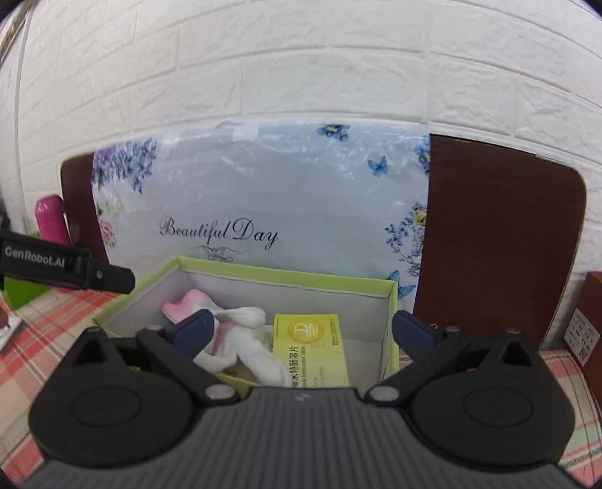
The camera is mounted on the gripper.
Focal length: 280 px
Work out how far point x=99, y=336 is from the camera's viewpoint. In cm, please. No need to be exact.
7 cm.

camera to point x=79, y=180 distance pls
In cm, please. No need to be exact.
39 cm.

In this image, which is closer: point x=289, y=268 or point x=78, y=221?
Point x=289, y=268.

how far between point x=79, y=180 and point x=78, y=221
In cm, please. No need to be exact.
9 cm.

